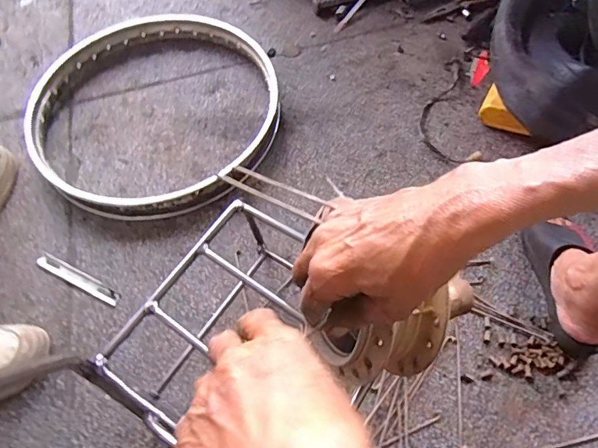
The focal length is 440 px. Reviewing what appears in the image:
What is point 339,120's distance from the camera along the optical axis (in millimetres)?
864

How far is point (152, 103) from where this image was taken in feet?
3.006

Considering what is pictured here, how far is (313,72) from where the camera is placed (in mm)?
929

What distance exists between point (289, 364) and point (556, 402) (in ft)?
1.847

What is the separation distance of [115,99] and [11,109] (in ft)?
0.785

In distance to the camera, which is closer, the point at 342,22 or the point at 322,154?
the point at 322,154

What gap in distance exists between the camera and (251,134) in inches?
33.51

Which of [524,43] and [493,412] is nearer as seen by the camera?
[493,412]

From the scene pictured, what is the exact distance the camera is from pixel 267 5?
3.451 feet

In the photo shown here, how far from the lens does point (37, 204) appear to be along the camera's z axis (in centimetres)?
80.3

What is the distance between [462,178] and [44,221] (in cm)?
76.6

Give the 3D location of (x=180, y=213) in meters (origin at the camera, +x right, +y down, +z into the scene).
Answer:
(-0.210, -0.018, 0.786)

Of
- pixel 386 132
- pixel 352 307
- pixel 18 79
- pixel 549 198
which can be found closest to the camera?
pixel 549 198

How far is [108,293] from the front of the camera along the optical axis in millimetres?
711

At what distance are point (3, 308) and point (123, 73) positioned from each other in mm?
542

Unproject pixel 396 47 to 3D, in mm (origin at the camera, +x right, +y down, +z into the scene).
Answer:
(211, -379, 954)

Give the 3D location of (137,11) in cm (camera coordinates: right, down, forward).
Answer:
(-39.4, -52.0, 108.2)

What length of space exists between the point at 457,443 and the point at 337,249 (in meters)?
0.466

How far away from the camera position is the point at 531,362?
2.037 feet

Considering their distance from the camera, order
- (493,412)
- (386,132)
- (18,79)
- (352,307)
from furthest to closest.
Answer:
(18,79), (386,132), (493,412), (352,307)

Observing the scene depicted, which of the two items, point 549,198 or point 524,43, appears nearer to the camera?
point 549,198

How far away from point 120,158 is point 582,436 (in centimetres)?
86.2

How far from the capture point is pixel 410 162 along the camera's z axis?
806mm
